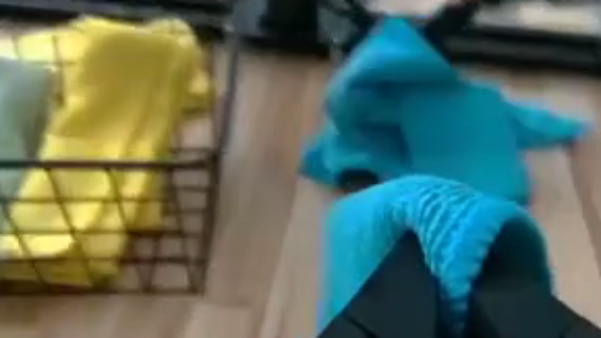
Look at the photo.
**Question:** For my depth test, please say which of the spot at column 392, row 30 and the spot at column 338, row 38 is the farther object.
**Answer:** That would be the spot at column 338, row 38.

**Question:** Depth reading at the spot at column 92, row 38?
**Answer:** Depth: 55.0 centimetres.

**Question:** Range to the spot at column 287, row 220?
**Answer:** Approximately 50.2 centimetres.

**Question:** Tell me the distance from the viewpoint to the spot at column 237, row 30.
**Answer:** I'd estimate 71.5 centimetres.

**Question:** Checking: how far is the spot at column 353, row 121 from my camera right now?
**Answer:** Maybe 54.7 centimetres.

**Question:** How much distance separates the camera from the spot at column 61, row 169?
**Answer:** Roughly 47.2 centimetres from the viewpoint.

